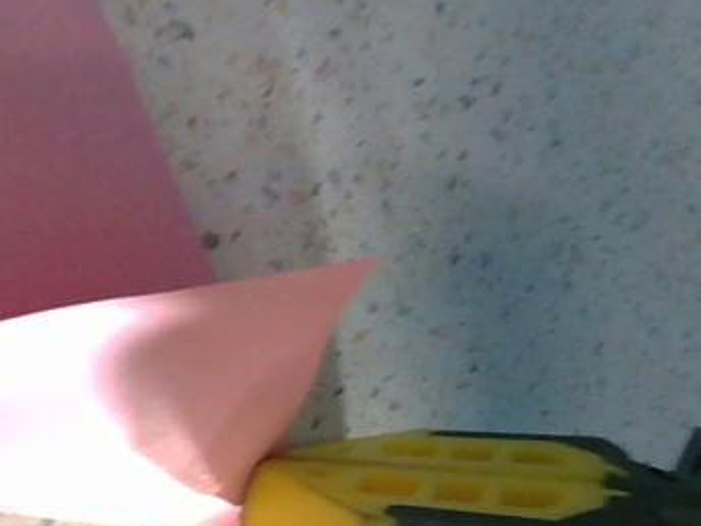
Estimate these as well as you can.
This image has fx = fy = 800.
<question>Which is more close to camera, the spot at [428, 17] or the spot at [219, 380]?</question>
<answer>The spot at [219, 380].</answer>
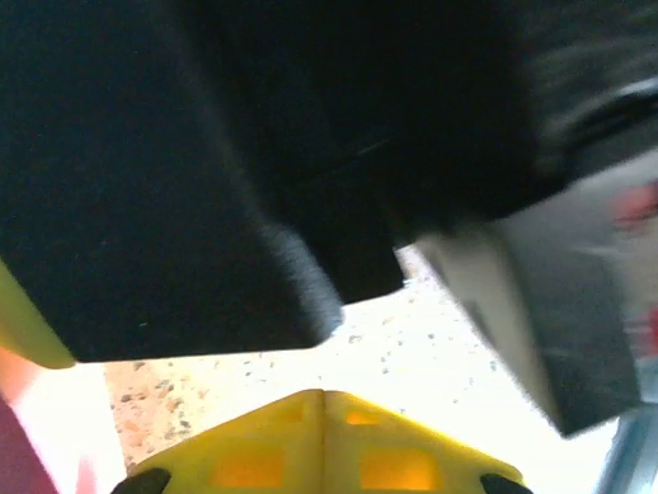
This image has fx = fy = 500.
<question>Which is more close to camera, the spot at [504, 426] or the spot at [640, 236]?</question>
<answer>The spot at [640, 236].</answer>
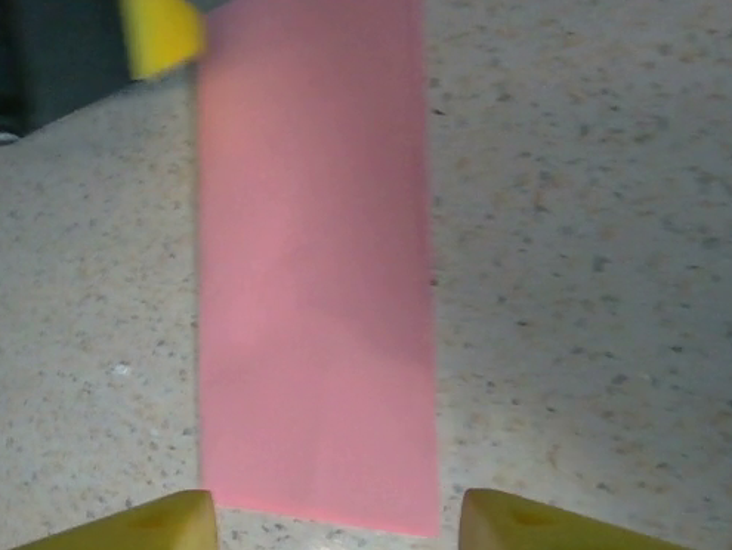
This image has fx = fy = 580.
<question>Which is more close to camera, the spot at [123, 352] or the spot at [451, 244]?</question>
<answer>The spot at [451, 244].</answer>
